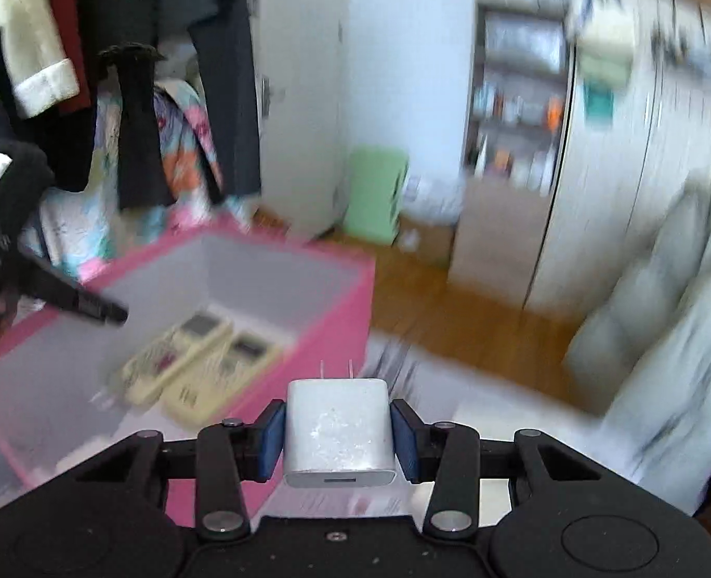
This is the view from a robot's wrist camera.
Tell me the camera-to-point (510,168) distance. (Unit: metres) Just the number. 1.78
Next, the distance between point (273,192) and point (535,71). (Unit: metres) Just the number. 1.46
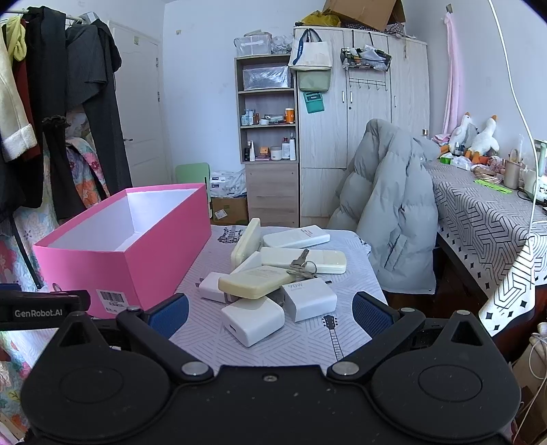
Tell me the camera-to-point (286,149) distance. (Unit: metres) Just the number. 2.03
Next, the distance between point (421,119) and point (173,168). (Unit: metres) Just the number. 2.36
